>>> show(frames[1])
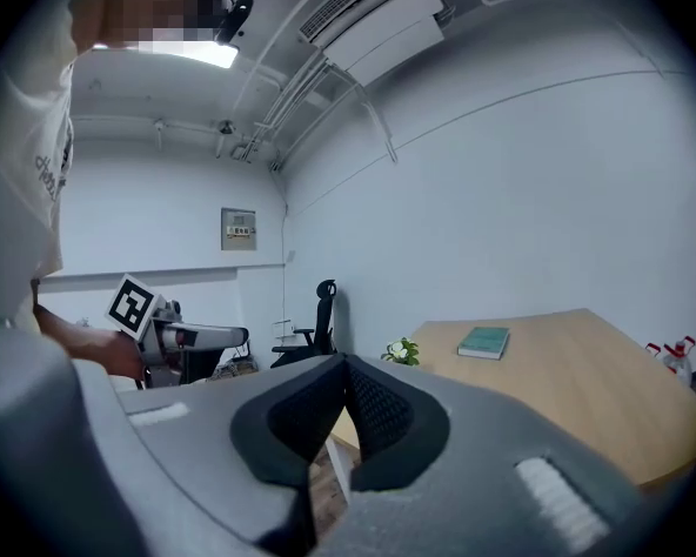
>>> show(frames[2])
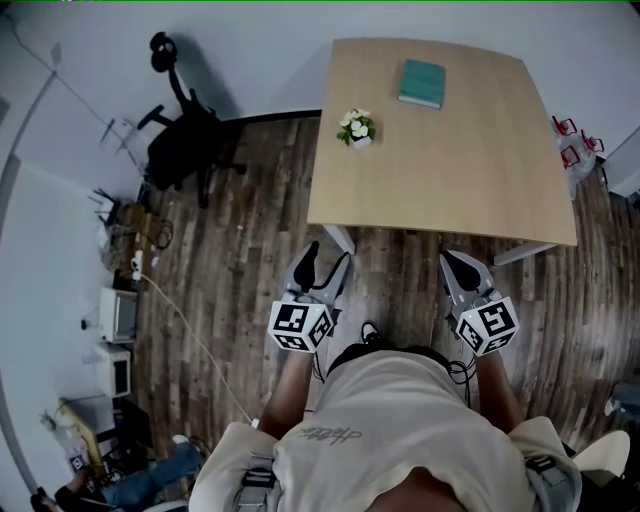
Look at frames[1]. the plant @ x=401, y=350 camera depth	52cm
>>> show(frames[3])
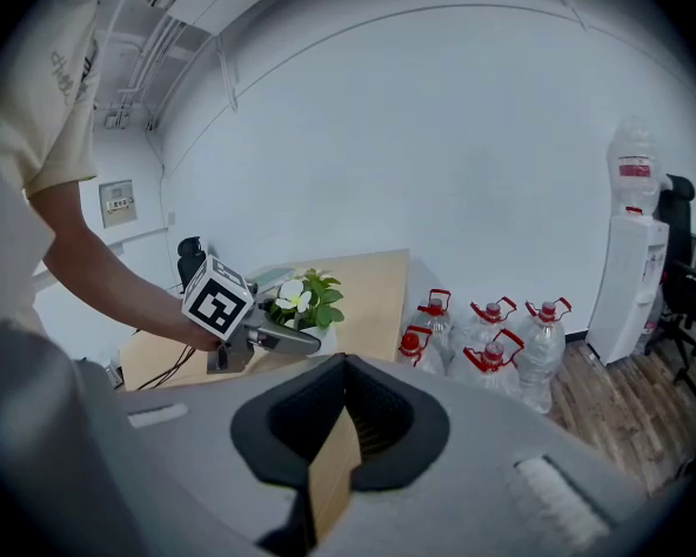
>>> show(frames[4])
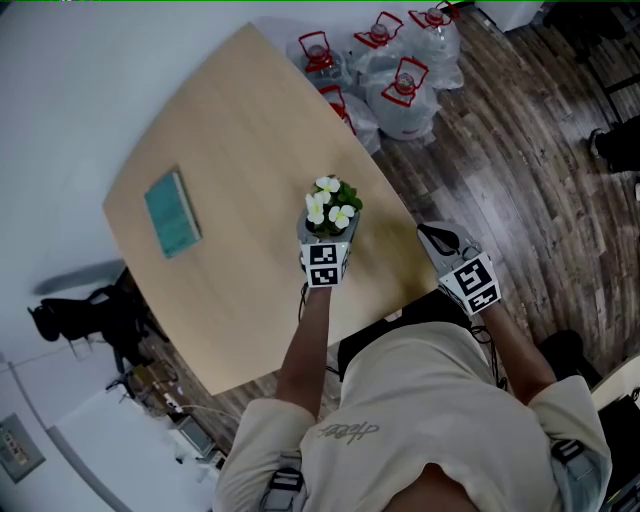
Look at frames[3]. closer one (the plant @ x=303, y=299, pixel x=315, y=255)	the plant @ x=303, y=299
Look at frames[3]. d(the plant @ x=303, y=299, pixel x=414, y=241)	73cm
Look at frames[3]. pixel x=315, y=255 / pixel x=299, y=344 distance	88cm
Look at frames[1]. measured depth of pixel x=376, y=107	125cm
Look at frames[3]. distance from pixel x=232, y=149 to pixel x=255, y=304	145cm
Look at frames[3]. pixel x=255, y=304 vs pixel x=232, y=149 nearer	pixel x=255, y=304
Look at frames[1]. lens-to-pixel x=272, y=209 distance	224cm
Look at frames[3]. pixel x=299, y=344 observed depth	24cm
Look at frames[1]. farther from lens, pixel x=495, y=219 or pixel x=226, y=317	pixel x=226, y=317
